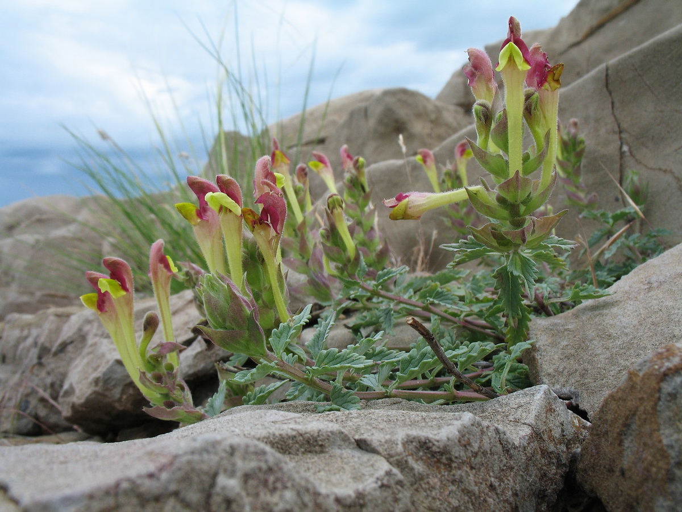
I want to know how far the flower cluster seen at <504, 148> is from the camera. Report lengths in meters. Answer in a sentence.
The camera is separated from the flower cluster seen at <504, 148> by 0.216 meters.

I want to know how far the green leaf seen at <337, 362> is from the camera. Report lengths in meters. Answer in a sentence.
The camera is separated from the green leaf seen at <337, 362> by 0.193 meters.

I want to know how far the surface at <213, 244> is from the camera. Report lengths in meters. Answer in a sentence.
The camera is separated from the surface at <213, 244> by 0.227 meters.

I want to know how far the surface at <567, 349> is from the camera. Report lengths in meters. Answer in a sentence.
The camera is separated from the surface at <567, 349> by 0.237 meters.

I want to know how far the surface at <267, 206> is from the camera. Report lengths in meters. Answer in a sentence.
The camera is separated from the surface at <267, 206> by 0.208 meters.

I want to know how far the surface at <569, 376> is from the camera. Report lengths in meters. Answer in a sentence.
The camera is separated from the surface at <569, 376> by 0.228 meters.

